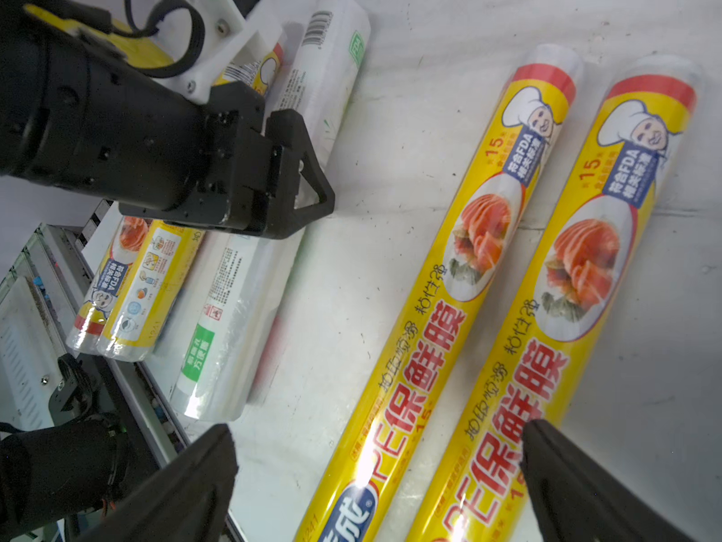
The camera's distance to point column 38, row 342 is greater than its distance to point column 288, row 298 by 11.7 centimeters.
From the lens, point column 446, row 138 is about 22.0 centimeters away.
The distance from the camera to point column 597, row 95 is 18.4 centimeters.
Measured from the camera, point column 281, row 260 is 22.9 centimeters away.
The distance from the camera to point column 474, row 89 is 21.8 centimeters.
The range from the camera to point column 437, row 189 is 21.4 centimeters.
